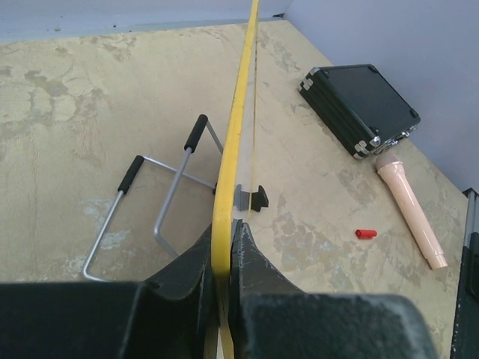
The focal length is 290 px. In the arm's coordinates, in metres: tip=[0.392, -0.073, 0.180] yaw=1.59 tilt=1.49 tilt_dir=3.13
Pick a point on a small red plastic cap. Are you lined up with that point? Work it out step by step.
Small red plastic cap: pixel (363, 233)
Spot straight below the gripper: (161, 308)
Offset right in the picture ≈ 0.298 m
Offset up in the picture ≈ 0.141 m
Picture right, in the arm's axes = (cos(yaw), sin(yaw)) = (cos(1.59), sin(1.59)) = (-0.019, 1.000)
Picture up, in the arm's axes = (-sin(yaw), cos(yaw)) = (-1.000, -0.019)
Move = offset right * picture right + offset up * picture up = 0.298 * (-0.019, 1.000) + 0.141 * (-1.000, -0.019) = (-0.147, 0.295) m
Goal = tip + move = (0.392, -0.073) + (-0.147, 0.295) = (0.245, 0.222) m
Distance to move = sqrt((-0.147)^2 + 0.295^2) = 0.330 m
Lined up (within 0.02 m)? 0.330 >= 0.02, so no
